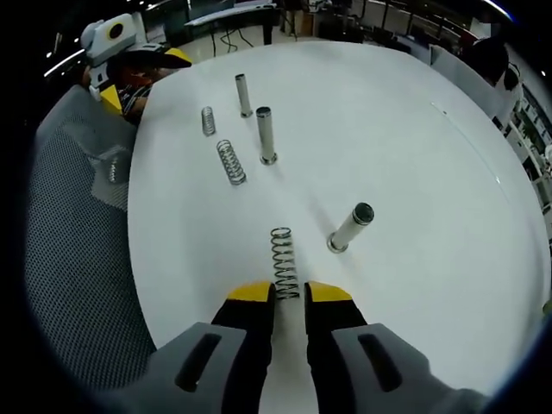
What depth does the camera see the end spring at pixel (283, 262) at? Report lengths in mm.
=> Approximately 130 mm
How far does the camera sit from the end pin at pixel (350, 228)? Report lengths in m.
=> Approximately 0.098 m
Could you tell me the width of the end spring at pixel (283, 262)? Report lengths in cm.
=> Approximately 1.5 cm
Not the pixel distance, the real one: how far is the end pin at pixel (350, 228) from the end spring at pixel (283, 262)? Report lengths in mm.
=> Approximately 58 mm
